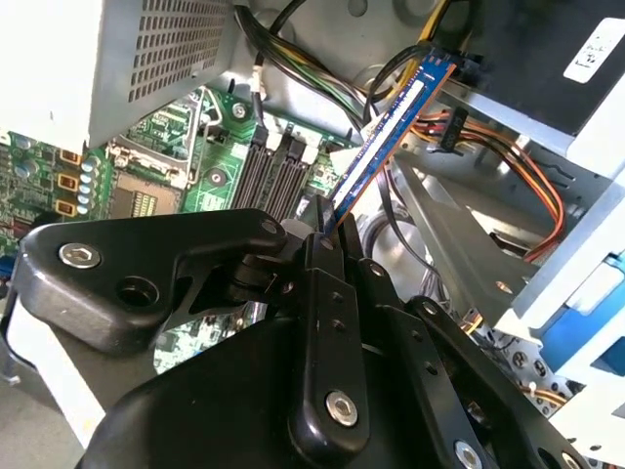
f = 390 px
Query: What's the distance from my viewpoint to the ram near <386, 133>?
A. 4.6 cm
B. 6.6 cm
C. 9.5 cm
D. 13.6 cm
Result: D
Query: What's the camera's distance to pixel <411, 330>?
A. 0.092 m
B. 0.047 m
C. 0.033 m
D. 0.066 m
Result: A
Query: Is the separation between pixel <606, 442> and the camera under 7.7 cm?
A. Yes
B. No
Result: B
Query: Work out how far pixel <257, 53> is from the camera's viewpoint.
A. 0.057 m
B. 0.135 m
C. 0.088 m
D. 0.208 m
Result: D
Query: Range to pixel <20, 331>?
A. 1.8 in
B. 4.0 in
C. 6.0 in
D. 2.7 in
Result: D
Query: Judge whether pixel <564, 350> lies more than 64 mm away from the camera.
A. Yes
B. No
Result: A
